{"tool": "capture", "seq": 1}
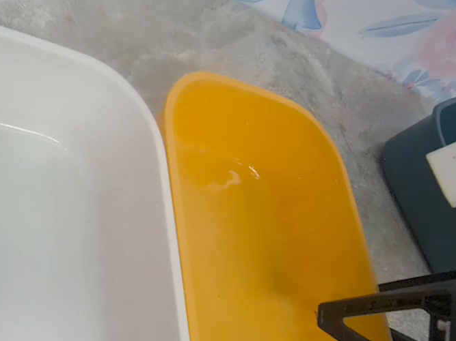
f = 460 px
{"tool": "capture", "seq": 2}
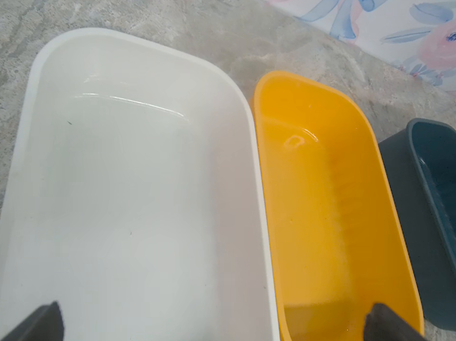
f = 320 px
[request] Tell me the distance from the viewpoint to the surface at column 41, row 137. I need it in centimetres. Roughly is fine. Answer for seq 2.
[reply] 23 cm
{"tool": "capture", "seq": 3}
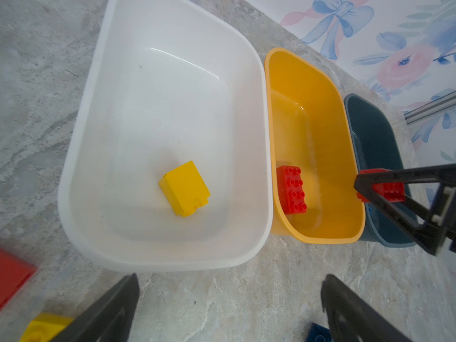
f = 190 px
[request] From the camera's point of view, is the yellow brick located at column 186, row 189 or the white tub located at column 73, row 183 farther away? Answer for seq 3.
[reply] the yellow brick
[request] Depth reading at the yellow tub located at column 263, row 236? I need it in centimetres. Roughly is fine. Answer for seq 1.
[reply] 38 cm
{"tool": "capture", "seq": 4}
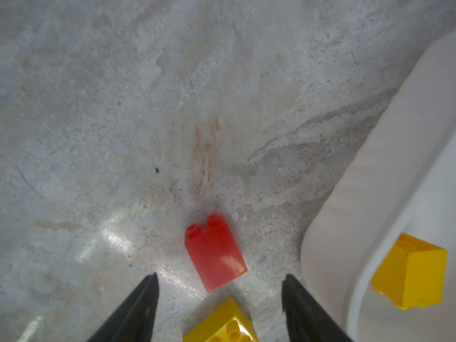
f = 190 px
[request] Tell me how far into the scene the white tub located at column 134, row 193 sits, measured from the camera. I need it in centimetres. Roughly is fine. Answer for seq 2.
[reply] 25 cm
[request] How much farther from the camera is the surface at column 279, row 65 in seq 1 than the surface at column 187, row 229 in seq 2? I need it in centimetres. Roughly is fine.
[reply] 23 cm
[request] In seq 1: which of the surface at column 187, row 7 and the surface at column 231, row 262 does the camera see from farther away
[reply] the surface at column 187, row 7
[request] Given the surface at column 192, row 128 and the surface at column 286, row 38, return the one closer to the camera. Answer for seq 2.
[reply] the surface at column 192, row 128
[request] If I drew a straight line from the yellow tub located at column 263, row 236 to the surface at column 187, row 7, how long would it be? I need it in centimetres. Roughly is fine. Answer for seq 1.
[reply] 21 cm
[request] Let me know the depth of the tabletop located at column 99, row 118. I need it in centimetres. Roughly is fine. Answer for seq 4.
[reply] 12 cm
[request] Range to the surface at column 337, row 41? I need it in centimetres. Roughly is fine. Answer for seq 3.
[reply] 47 cm
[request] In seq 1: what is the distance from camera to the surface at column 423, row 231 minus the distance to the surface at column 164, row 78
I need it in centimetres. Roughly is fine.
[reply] 15 cm
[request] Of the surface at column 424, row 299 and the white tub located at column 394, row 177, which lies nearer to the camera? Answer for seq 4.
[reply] the white tub located at column 394, row 177
